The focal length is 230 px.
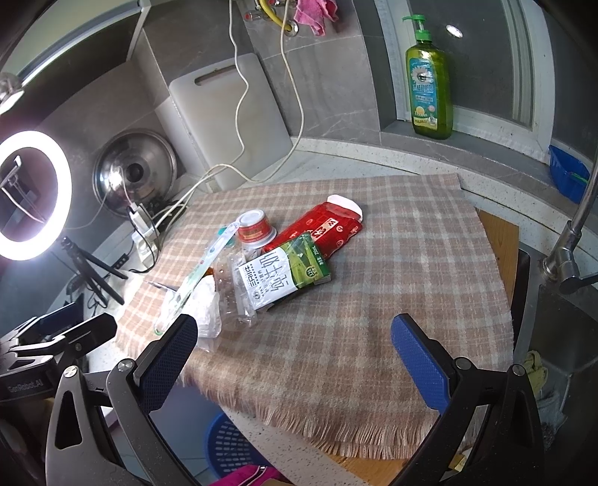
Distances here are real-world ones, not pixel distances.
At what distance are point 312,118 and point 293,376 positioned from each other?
2.014 feet

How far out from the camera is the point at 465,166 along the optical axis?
1.175 ft

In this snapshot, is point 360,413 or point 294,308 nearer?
point 360,413

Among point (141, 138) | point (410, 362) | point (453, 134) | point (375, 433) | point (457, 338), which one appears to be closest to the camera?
point (410, 362)

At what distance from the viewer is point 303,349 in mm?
248

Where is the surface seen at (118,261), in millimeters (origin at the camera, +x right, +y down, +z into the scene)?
(-516, 34, 523)

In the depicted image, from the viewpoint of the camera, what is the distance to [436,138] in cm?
38.7

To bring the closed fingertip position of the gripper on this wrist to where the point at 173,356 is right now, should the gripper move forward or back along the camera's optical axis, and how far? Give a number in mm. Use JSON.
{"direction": "back", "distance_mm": 48}

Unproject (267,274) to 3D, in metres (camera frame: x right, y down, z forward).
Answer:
(-0.036, 0.032, 0.288)

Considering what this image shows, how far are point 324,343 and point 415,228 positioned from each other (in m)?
0.223

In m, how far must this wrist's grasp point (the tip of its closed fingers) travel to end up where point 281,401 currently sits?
0.142

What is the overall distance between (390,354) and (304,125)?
625 mm

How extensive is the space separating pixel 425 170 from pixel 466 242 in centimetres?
22.7

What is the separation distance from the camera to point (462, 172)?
0.363 m

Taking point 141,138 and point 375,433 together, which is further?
point 141,138

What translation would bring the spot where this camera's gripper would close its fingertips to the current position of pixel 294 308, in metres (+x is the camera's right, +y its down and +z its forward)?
(-0.003, 0.040, 0.163)

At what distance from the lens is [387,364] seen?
20.7 centimetres

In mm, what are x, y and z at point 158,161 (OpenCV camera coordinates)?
(-453, -289, 619)

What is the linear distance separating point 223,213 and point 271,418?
0.446 meters

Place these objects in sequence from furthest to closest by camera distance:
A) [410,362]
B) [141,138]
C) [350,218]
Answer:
[141,138] → [350,218] → [410,362]

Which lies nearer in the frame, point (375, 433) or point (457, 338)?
point (375, 433)

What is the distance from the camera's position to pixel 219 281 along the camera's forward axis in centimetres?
36.9

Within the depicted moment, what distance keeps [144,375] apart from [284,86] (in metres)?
0.699

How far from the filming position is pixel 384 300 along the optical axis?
262mm

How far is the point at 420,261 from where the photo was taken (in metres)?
0.283

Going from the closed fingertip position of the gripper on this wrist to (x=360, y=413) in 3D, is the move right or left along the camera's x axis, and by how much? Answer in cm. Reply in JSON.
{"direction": "right", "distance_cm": 6.2}

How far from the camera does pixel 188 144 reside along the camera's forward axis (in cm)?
54.1
